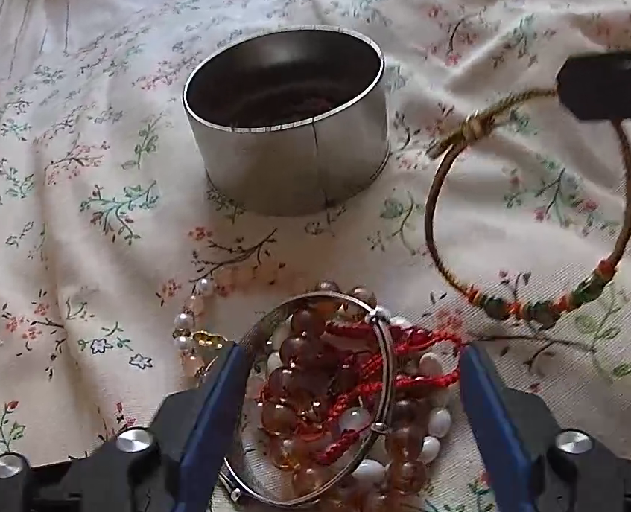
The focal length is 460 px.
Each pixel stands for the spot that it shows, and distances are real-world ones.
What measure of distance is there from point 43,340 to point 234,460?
0.132 meters

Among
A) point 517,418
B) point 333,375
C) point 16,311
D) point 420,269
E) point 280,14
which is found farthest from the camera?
point 280,14

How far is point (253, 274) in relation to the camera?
7.60 inches

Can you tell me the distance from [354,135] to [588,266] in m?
0.112

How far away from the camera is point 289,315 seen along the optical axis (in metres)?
0.166

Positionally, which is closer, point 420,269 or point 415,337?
point 415,337

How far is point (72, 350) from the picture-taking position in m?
0.177

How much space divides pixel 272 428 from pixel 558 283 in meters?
0.111

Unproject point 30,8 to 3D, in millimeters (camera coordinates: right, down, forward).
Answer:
(-486, -401, 574)

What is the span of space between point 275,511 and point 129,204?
0.578 ft

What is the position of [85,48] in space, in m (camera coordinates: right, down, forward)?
(-0.281, -0.244, 0.461)

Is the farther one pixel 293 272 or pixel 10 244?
pixel 10 244

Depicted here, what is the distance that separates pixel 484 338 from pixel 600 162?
4.41 inches

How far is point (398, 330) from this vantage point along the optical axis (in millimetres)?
151

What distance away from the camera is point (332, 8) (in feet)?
0.985

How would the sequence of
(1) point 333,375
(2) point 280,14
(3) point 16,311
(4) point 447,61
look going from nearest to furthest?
(1) point 333,375 → (3) point 16,311 → (4) point 447,61 → (2) point 280,14

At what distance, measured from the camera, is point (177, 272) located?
196 mm

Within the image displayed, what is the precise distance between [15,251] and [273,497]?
23.4 cm

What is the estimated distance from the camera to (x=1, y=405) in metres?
0.182

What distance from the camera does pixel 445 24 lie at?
261 millimetres

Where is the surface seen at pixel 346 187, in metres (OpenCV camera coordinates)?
(0.014, -0.032, 0.211)

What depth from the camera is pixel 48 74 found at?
42.8cm
